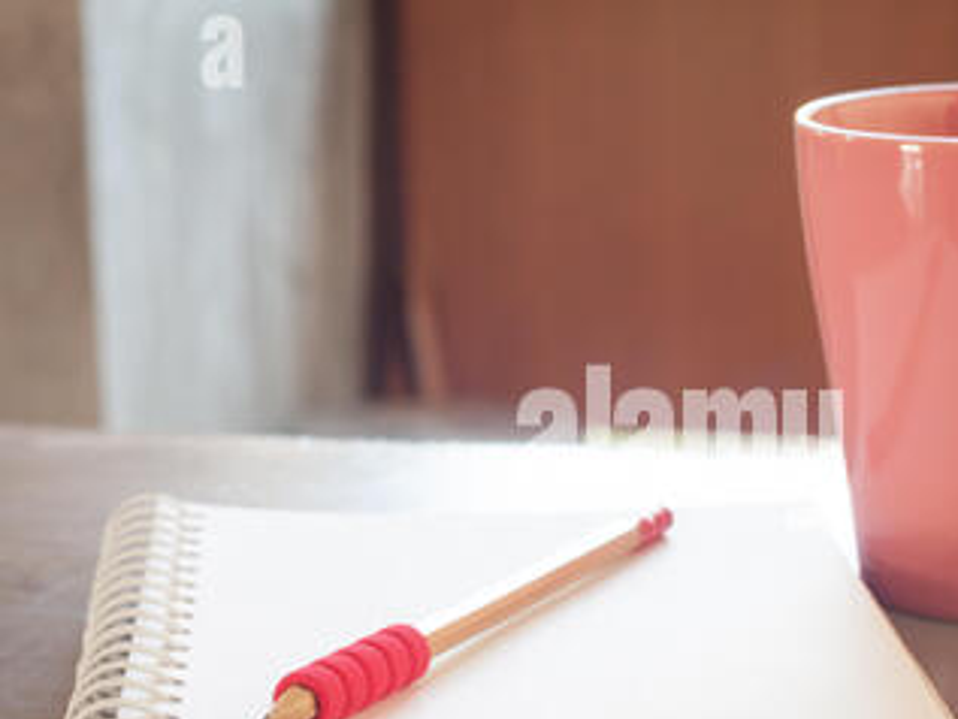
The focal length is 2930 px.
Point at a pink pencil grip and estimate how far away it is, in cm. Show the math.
Pixel: (361, 675)
Edges: (276, 696), (427, 641)
Size in the image = √((427 - 276)² + (696 - 641)²) = 161 px
True size ≈ 2.8 cm
Depth = focal length × true size / size in the image = 2930 × 2.8 / 161 = 51.0 cm
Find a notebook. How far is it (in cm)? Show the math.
Pixel: (497, 714)
Edges: (80, 678), (950, 714)
Size in the image = √((950 - 80)² + (714 - 678)²) = 871 px
True size ≈ 15.3 cm
Depth = focal length × true size / size in the image = 2930 × 15.3 / 871 = 51.5 cm
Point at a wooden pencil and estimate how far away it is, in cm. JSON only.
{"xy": [439, 635], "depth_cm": 53.7}
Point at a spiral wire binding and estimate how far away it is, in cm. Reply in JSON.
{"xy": [128, 663], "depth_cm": 52.4}
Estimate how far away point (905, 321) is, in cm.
56.1
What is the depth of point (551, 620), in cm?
56.2
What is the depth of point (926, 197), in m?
0.547
